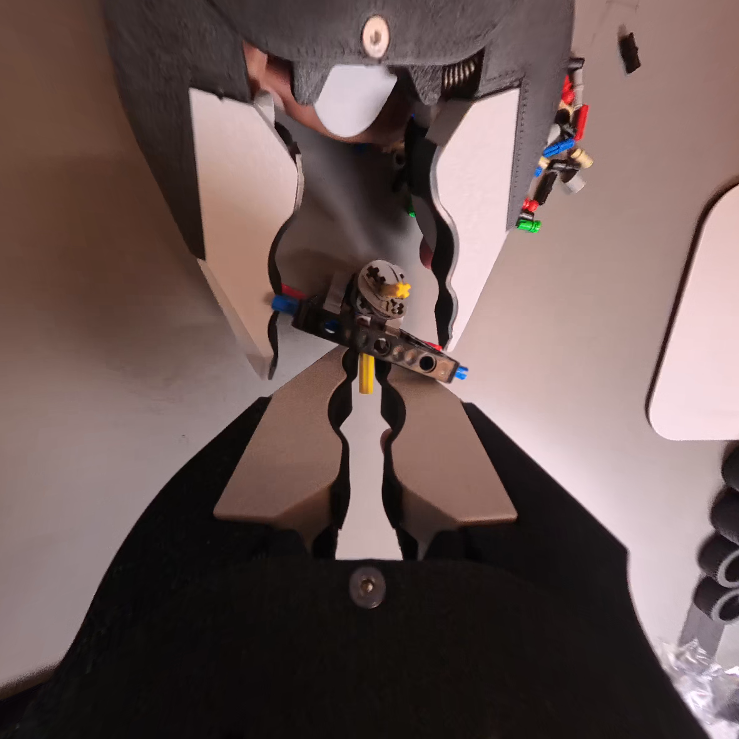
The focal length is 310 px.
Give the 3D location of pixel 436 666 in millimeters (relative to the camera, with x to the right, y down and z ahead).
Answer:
(9, 40, 42)

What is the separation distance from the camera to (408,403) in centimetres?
9.5

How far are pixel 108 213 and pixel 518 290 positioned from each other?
224 millimetres

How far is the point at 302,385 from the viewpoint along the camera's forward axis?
10.2 cm

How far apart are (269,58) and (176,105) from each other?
5.7 cm

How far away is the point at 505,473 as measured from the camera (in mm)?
72

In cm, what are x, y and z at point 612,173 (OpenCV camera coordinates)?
(13.8, -11.1, 17.6)

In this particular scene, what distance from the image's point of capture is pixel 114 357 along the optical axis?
0.17 m

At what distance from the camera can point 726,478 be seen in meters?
0.24

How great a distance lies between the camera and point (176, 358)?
17.6 cm

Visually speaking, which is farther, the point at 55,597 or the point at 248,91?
the point at 55,597

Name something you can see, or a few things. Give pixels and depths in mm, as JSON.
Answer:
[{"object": "beam", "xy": [400, 354], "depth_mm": 99}]

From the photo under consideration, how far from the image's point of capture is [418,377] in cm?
10.6

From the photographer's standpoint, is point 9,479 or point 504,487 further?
point 9,479

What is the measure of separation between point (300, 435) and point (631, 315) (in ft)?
0.74

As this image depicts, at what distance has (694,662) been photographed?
0.30m

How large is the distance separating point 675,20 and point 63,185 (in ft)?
1.04

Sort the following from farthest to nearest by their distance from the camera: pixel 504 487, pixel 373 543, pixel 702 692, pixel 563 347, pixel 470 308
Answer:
pixel 702 692, pixel 373 543, pixel 563 347, pixel 470 308, pixel 504 487
